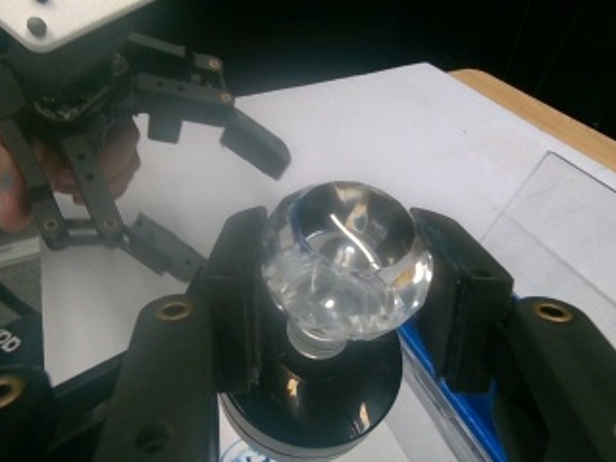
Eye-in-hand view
Taking depth into account, what's the distance between the surface at (301,76) and the surface at (153,178)? (Unit: centimetres) No need to be exact.
=> Roughly 99 centimetres
what is distance of the surface at (599,249) to the camera
(Unit: centimetres) No need to be exact.
=> Roughly 25 centimetres
The surface at (464,326) and the surface at (128,222): distance? (Unit: centimetres) No need to be exact.
=> Roughly 30 centimetres
Which is nearer in depth, the surface at (255,106) or the surface at (153,178)?
=> The surface at (153,178)
camera to the surface at (128,222) distance pls
(Unit: centimetres) No need to be exact.
=> Roughly 32 centimetres
the depth at the surface at (301,76)? (Unit: centimetres) No need to be exact.
=> Roughly 125 centimetres
How far from the surface at (255,106) is the surface at (599,249)? (Unit: centimetres) No need to be exact.
=> Roughly 35 centimetres
